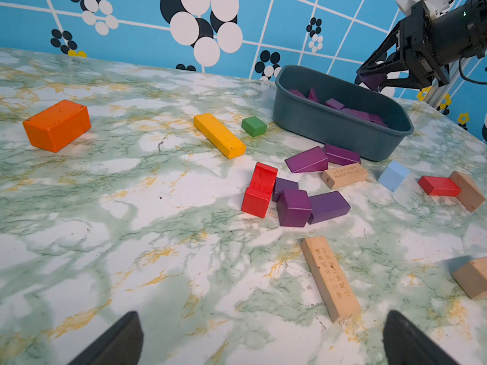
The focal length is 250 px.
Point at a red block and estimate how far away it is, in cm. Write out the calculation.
Position in the image: (436, 185)
Edge pixels: (420, 185), (459, 188)
Span in the image = sqrt((459 - 420)**2 + (188 - 185)**2) = 39 px
Real span ~ 6.5 cm
Distance from the camera = focal length * real span / span in the image = 250 * 6.5 / 39 = 41.7 cm
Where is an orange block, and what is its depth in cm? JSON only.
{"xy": [52, 128], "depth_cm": 26.5}
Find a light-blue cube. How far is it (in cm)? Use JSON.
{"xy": [397, 171], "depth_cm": 37.2}
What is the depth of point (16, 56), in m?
0.40
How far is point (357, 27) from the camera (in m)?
0.60
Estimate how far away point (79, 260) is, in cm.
20.5
